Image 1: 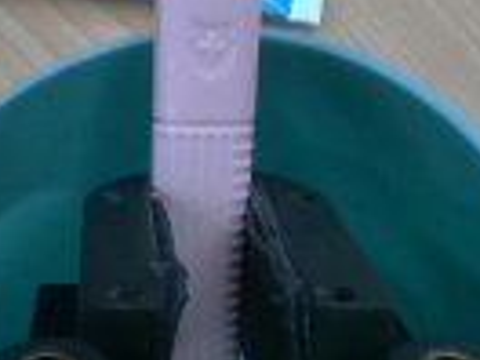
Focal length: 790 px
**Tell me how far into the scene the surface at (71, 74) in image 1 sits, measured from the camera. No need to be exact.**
105 millimetres

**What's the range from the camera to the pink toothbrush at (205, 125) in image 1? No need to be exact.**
91 millimetres

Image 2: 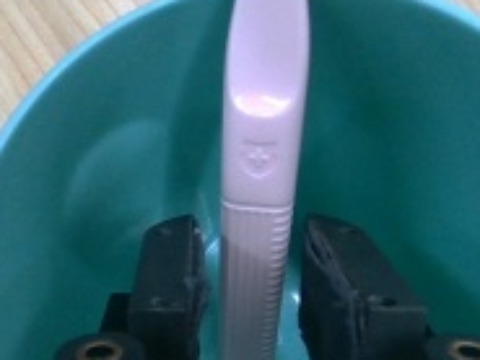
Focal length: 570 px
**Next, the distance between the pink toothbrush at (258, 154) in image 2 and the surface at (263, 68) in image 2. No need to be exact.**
11 millimetres

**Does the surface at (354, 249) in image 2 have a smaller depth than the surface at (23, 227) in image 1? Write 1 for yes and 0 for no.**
1

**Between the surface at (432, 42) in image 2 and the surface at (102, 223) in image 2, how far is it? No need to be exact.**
56 millimetres

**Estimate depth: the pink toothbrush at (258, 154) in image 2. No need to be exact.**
75 millimetres

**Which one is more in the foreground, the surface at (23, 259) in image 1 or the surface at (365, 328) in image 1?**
the surface at (365, 328) in image 1

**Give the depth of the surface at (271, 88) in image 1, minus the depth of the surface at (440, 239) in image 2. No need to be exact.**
29 millimetres

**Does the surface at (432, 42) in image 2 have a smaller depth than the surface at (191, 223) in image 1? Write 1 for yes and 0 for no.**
1

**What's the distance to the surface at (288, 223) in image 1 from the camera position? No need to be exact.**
92 millimetres

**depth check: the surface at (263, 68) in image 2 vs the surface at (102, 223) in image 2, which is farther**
the surface at (102, 223) in image 2

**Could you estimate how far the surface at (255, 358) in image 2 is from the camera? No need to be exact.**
97 millimetres

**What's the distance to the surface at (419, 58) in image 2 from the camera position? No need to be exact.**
75 millimetres

